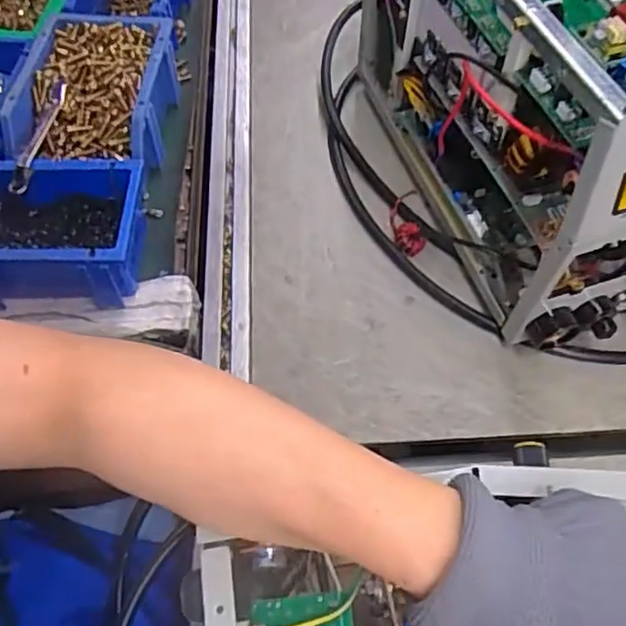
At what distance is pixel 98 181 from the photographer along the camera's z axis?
520 mm

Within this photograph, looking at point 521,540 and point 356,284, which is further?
point 356,284

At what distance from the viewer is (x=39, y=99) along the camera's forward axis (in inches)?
22.31

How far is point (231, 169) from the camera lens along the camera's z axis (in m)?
0.653

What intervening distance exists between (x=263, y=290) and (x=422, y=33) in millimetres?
270

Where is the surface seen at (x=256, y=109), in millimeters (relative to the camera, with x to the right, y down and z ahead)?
(-60, -218, 672)

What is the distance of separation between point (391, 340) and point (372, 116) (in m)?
0.270

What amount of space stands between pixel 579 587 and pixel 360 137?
1.720 feet

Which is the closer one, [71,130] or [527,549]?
[527,549]

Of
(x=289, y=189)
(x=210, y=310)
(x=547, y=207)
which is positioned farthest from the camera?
(x=289, y=189)

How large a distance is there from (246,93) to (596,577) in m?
0.579

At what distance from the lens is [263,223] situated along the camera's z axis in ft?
1.968

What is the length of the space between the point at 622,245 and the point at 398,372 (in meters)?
0.203

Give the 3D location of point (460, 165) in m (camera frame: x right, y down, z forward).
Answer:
(0.134, -0.135, 0.576)

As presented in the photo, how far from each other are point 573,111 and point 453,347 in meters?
0.216

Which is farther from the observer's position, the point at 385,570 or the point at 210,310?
the point at 210,310

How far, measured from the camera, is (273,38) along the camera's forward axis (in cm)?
74.2

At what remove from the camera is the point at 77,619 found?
1.578 ft

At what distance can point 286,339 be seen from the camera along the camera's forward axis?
545 millimetres

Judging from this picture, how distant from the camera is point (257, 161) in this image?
64.4 cm

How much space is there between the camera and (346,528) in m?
0.278

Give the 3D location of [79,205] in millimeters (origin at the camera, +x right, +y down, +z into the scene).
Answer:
(-196, -91, 536)

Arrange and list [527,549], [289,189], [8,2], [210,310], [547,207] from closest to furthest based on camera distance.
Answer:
[527,549] → [547,207] → [210,310] → [289,189] → [8,2]
